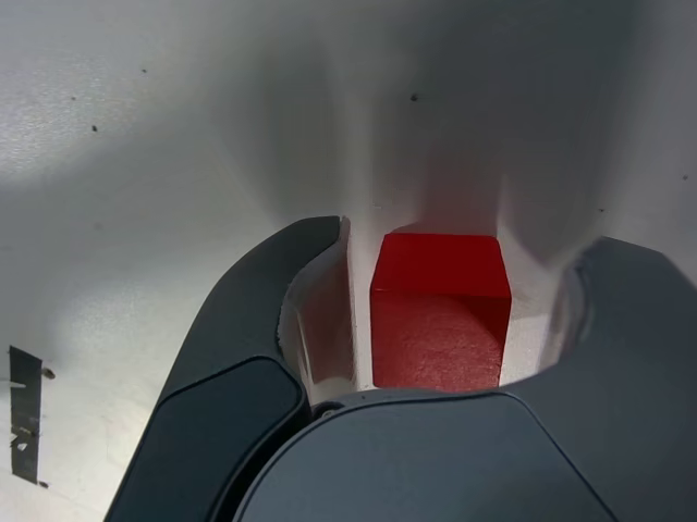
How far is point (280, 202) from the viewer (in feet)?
0.523

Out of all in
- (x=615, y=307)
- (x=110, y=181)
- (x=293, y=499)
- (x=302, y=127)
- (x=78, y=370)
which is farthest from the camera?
(x=78, y=370)

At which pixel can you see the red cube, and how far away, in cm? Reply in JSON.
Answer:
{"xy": [440, 311], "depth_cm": 11.3}

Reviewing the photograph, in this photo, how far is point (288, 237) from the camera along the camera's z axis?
0.104 metres

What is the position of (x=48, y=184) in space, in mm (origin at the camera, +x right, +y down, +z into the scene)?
(-126, -33, 178)

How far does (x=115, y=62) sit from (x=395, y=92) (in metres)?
0.097

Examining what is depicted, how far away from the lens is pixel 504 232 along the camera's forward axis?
0.146 metres

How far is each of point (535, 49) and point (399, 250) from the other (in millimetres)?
69

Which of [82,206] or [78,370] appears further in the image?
[78,370]

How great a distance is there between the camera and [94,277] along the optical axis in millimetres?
200

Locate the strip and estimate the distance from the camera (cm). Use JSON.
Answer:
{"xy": [25, 411], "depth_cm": 27.2}

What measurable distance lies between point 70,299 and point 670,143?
25.5 centimetres

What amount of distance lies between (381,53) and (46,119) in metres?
0.131

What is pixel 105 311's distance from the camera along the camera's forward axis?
0.210m

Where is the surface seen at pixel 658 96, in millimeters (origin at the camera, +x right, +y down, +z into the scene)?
(87, -46, 117)

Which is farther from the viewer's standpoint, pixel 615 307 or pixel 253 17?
pixel 253 17

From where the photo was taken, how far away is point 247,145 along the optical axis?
0.150 m

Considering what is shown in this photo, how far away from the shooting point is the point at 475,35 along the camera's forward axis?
119 millimetres

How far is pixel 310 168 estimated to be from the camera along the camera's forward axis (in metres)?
0.150
